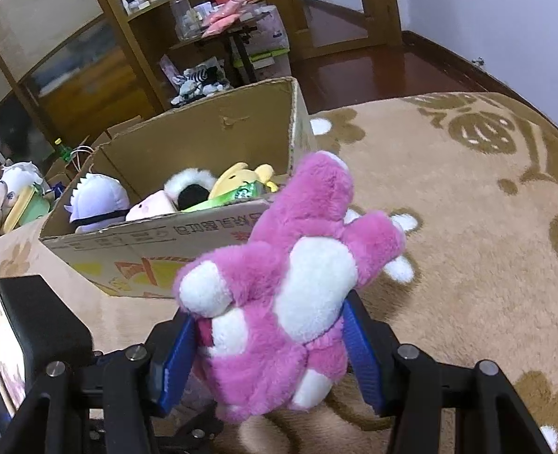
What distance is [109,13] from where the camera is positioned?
789 millimetres

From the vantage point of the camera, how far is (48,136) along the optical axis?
3.755 ft

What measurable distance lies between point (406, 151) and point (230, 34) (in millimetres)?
1048

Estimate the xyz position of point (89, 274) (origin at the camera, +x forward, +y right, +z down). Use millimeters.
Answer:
(237, -186, 48)

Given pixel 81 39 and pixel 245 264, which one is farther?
pixel 81 39

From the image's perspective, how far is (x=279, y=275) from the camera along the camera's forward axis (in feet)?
0.329

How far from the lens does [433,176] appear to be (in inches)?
9.65

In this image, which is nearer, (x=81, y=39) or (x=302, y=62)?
(x=81, y=39)

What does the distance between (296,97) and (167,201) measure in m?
0.153

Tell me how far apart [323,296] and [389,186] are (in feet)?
0.616

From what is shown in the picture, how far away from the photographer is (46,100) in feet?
3.450

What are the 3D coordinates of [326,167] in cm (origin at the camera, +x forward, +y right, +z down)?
(11.1, 1.9, -2.3)

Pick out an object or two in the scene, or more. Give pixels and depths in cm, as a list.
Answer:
- cardboard box [199, 230]: 16.0 cm
- cluttered table [227, 24]: 81.5 cm
- beige patterned rug [507, 216]: 19.4 cm

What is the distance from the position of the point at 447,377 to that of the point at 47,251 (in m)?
0.542

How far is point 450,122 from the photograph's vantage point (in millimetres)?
287

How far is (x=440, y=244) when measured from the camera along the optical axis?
0.663ft

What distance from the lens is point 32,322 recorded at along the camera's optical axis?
0.240ft

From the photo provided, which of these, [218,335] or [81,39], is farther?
[81,39]
